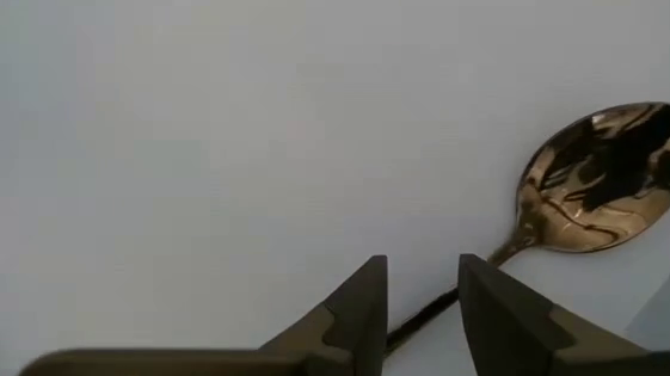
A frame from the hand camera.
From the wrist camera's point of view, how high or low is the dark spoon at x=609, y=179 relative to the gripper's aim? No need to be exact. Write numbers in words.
Up by two centimetres
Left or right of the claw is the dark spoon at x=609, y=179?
Right
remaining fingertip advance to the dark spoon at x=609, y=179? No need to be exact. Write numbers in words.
Two centimetres
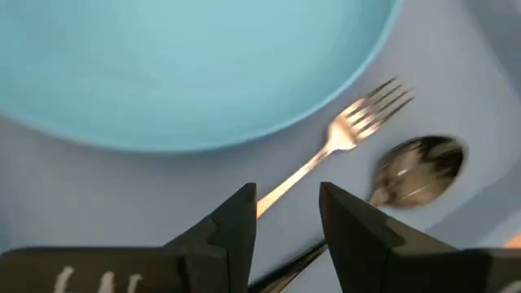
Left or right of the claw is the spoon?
Right
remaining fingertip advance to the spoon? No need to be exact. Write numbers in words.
Five centimetres
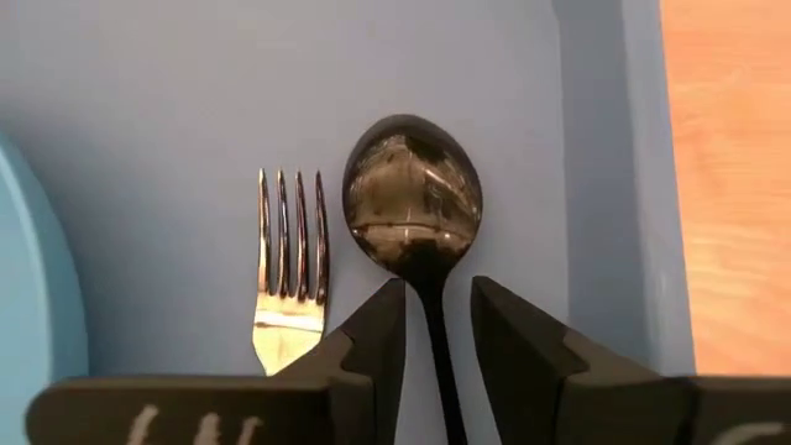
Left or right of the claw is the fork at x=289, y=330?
Left
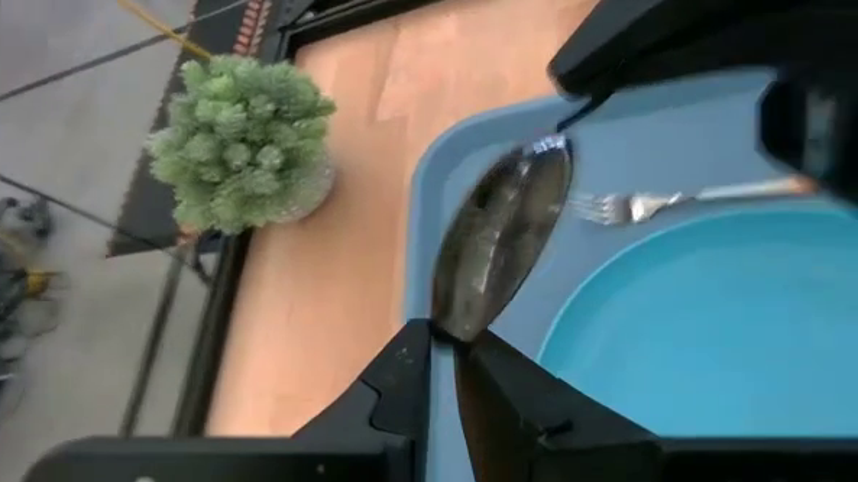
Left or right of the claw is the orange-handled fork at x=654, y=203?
Right
